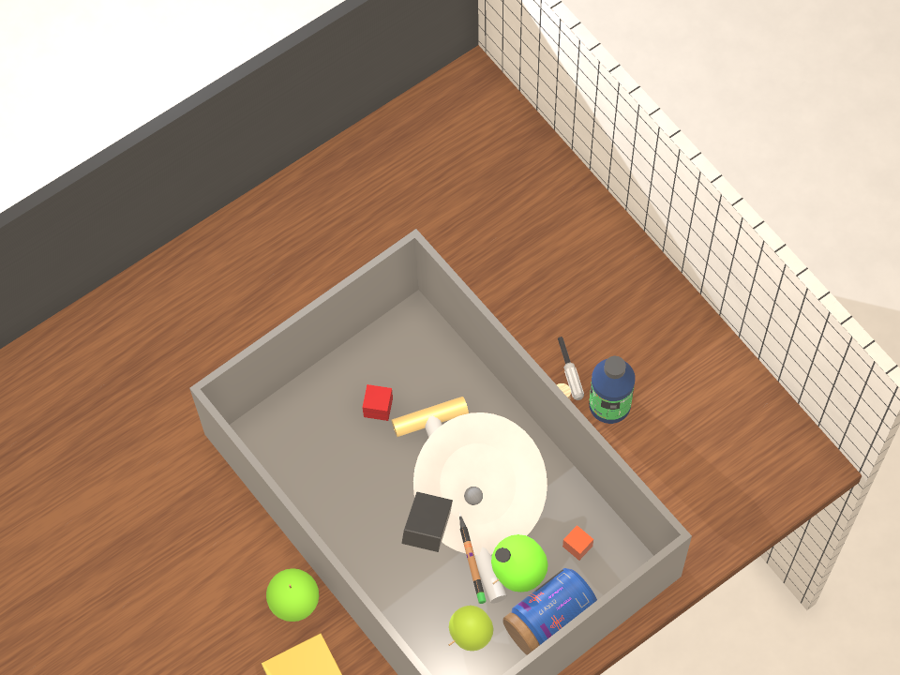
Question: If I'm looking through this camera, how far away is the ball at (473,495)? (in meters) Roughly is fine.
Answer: 2.9 m.

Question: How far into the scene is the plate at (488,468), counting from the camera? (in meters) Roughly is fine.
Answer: 2.9 m.

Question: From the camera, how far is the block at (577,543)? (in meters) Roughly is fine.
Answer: 2.9 m.

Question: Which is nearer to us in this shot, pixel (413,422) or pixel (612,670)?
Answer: Pixel (413,422).

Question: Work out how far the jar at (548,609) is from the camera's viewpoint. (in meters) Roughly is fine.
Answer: 2.8 m.

